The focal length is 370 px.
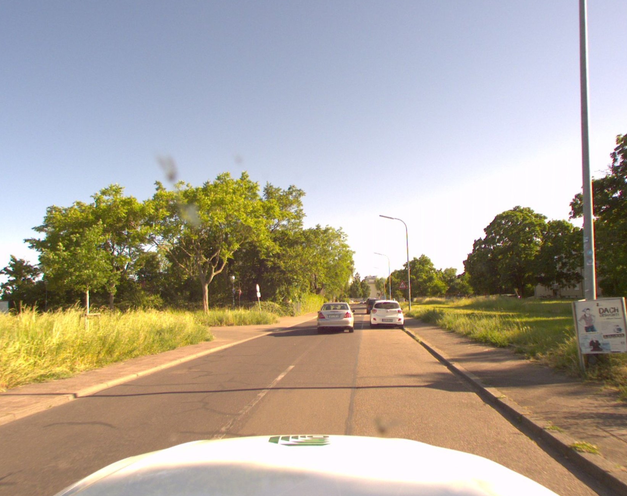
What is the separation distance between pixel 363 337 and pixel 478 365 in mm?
7253

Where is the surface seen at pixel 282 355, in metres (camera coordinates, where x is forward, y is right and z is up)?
(10.32, -0.91, -3.06)

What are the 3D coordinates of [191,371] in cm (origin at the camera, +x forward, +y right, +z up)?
(846, -294, -293)

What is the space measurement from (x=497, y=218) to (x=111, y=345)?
69.7 m

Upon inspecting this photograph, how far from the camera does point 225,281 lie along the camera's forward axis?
36599 mm

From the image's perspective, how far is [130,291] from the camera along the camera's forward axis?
38326mm

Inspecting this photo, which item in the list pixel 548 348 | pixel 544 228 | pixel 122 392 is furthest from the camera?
pixel 544 228

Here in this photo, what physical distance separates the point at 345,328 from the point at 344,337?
1692 mm

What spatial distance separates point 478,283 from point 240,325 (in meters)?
55.2

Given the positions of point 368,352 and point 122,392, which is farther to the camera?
point 368,352

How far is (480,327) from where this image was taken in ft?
44.9

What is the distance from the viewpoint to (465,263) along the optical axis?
72053 millimetres

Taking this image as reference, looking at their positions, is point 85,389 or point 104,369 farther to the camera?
point 104,369

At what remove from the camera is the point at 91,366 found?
8.95 m

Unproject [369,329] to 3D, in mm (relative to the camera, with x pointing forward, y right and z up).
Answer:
(19523, 2888, -4300)

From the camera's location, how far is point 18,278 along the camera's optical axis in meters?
34.8

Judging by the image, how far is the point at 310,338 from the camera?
15.7 meters

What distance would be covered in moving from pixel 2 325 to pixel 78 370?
5502mm

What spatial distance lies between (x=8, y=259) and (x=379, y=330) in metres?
41.0

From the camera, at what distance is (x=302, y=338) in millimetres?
15580

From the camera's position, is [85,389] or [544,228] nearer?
[85,389]

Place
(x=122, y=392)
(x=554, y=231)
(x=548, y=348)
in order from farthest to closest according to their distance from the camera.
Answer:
1. (x=554, y=231)
2. (x=548, y=348)
3. (x=122, y=392)

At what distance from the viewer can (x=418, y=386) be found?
20.7 feet
